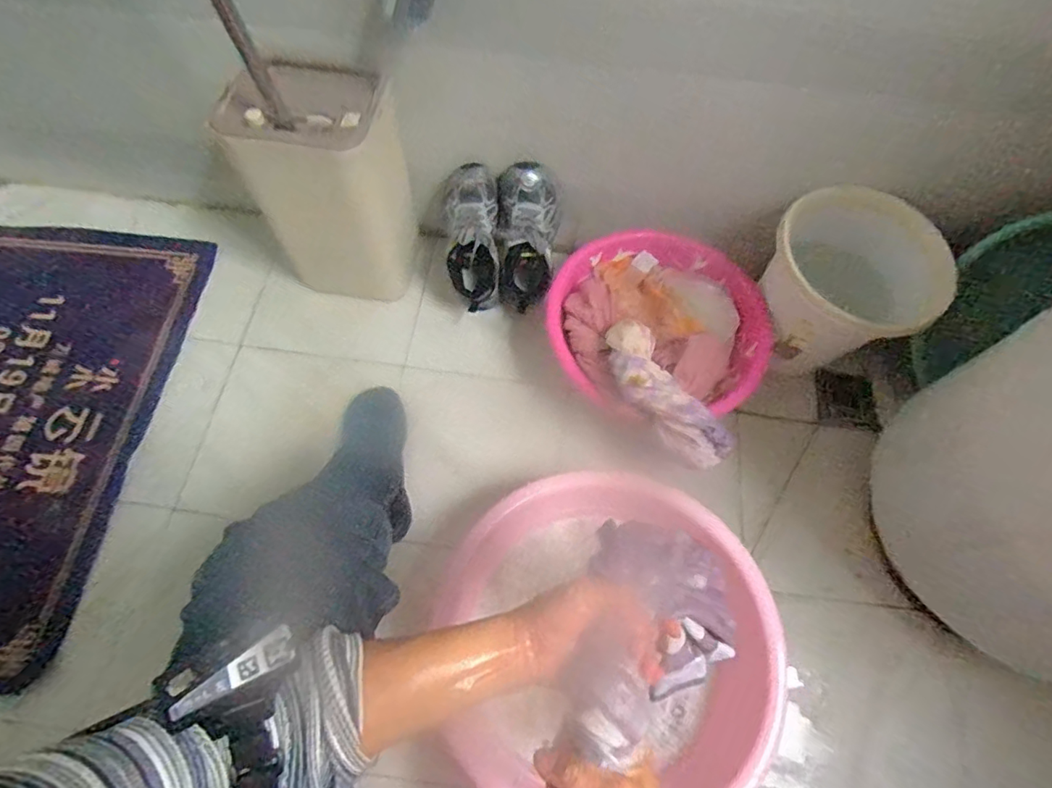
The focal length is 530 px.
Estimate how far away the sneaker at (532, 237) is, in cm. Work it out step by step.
Edge pixels: (525, 161), (525, 313)
Actual span parallel to the image plane ≈ 26.9 cm
Span in the image = 313 - 161 = 152 px
Distance = focal length · actual span / span in the image = 530 · 26.9 / 152 = 93.8 cm
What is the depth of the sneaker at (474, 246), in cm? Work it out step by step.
Edge pixels: (468, 163), (474, 312)
Actual span parallel to the image plane ≈ 25.9 cm
Span in the image = √((474 - 468)² + (312 - 163)²) = 149 px
Distance = focal length · actual span / span in the image = 530 · 25.9 / 149 = 92.1 cm
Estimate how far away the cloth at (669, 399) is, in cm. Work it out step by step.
Edge pixels: (609, 327), (717, 464)
Actual span parallel to the image plane ≈ 25.3 cm
Span in the image = √((717 - 609)² + (464 - 327)²) = 174 px
Distance = focal length · actual span / span in the image = 530 · 25.3 / 174 = 77.1 cm
